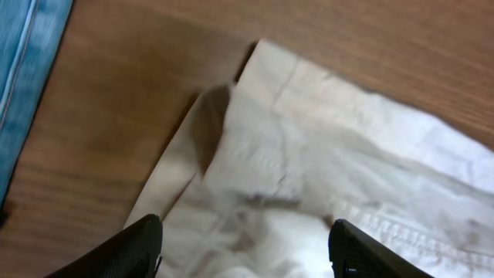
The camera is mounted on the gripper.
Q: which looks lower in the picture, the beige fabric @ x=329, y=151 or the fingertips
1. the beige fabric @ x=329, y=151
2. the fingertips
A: 2.
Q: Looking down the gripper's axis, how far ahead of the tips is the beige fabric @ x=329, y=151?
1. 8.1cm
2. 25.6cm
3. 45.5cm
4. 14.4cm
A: 1.
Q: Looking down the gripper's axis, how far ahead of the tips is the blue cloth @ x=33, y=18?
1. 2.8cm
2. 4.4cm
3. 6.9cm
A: 3.
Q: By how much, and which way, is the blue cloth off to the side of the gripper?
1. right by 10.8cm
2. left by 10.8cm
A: 2.
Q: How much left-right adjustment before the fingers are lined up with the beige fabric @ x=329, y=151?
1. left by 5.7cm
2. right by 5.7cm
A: 2.
